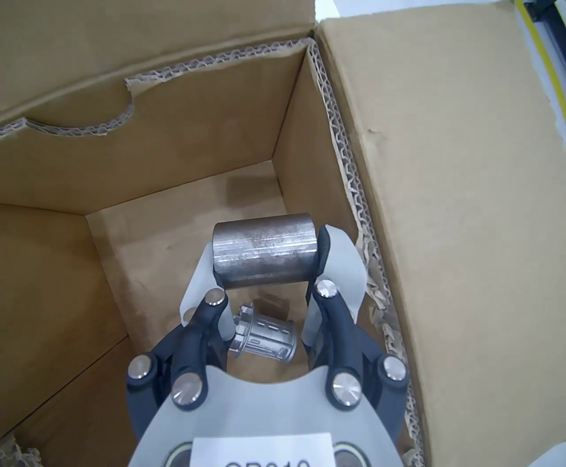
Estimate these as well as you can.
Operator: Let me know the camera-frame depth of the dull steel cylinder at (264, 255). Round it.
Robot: 10 cm
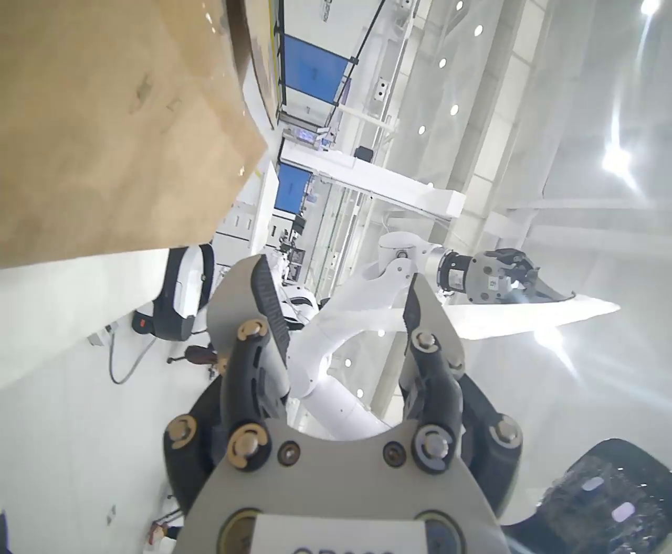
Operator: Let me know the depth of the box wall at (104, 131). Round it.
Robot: 7 cm
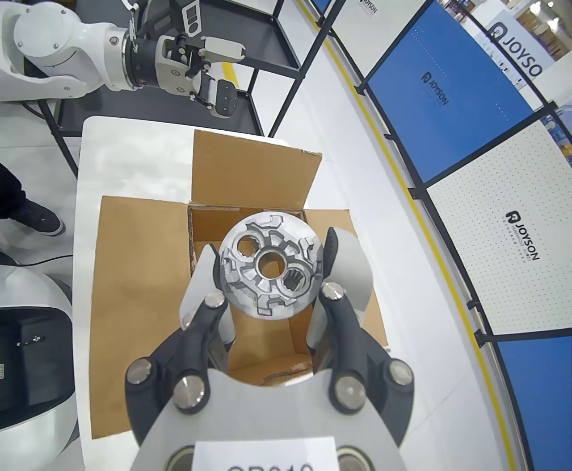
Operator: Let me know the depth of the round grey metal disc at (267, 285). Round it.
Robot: 12 cm
